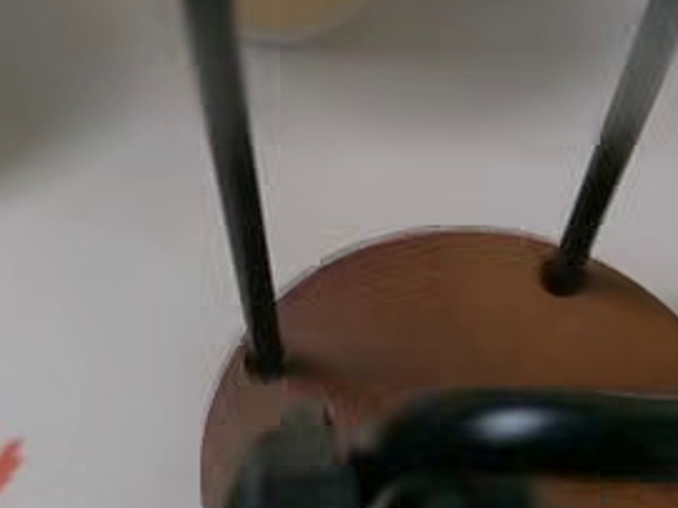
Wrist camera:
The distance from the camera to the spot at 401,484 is 0.08 m.
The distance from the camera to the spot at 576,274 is 0.19 m.
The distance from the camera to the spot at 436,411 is 0.08 m.
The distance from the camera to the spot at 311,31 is 0.26 m.
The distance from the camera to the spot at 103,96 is 0.25 m.
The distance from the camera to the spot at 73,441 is 0.20 m.
